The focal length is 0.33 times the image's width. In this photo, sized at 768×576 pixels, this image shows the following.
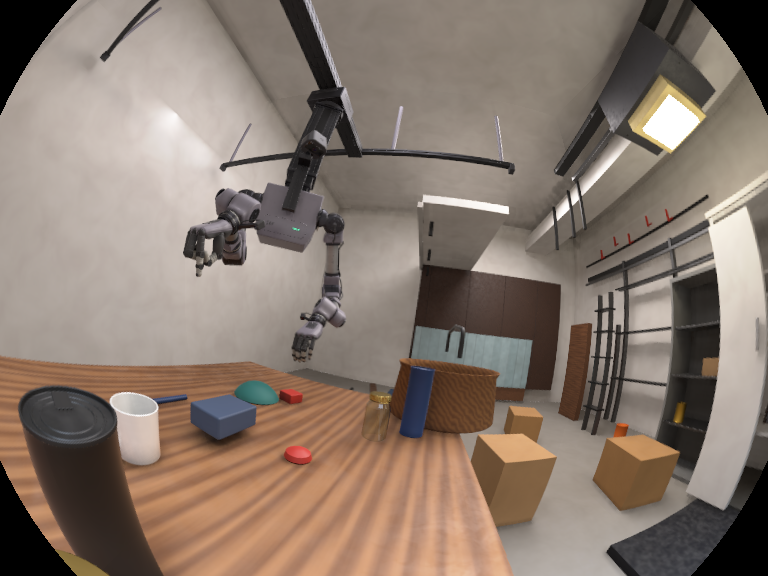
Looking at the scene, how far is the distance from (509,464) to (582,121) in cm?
359.8

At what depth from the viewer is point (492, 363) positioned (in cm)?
444.6

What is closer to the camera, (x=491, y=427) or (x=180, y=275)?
(x=180, y=275)

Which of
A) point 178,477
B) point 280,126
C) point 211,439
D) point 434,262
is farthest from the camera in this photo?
point 434,262

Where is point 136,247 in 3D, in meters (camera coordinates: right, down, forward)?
(-2.086, -0.341, 1.391)

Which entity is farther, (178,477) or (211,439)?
(211,439)

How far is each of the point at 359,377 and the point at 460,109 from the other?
16.358 feet

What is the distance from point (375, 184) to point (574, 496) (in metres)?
5.284

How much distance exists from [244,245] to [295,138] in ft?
11.799

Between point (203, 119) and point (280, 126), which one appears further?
point (280, 126)

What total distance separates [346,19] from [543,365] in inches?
244.46

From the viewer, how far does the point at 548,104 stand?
1.960 meters

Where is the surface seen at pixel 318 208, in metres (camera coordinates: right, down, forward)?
(-0.303, -0.368, 1.109)

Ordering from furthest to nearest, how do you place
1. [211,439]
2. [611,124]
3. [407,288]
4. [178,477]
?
[407,288]
[611,124]
[211,439]
[178,477]

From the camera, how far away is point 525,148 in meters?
2.818

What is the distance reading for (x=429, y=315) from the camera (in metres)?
4.846

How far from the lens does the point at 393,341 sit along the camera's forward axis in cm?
506.2

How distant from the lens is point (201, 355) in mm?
2297

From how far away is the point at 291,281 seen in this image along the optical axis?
4.241m

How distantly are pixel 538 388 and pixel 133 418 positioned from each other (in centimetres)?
563.1

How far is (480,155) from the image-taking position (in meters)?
3.254

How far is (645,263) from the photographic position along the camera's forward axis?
7.890 feet

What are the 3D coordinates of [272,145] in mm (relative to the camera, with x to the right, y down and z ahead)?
(-1584, -2024, 2970)
